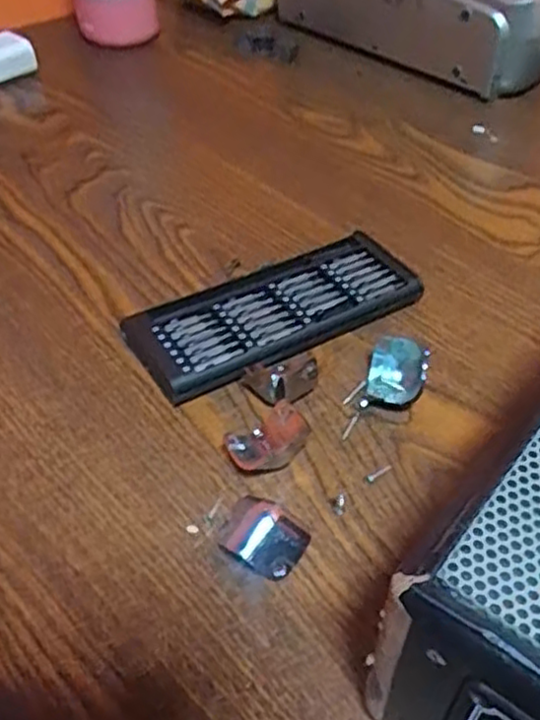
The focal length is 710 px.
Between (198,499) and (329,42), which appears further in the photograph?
(329,42)

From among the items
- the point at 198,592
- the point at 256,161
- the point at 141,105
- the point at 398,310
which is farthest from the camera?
the point at 141,105

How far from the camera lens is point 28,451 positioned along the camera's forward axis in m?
0.33

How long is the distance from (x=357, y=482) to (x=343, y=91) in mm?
361

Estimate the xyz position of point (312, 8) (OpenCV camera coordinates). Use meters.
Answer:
(0.036, -0.289, 0.594)

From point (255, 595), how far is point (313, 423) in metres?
0.09

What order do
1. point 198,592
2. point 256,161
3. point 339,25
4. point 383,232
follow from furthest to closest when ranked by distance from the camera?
1. point 339,25
2. point 256,161
3. point 383,232
4. point 198,592

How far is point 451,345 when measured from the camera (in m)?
0.38

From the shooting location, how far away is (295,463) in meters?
0.32

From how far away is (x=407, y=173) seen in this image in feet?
1.58

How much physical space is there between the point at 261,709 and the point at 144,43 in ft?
1.68

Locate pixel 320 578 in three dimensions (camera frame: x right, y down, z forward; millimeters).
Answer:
(20, 88, 285)

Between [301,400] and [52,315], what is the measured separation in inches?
6.09

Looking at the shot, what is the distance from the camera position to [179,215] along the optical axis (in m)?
0.45

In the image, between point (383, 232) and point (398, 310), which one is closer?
point (398, 310)

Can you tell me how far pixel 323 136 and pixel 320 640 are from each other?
352 millimetres

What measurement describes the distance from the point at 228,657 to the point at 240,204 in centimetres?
28.2

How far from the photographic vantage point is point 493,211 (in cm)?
45.4

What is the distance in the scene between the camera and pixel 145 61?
1.871ft

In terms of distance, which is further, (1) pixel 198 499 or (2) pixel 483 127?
(2) pixel 483 127

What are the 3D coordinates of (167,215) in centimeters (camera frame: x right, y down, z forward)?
(-6.3, -8.9, 44.7)

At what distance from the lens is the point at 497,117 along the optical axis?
0.54m

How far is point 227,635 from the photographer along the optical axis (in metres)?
0.27
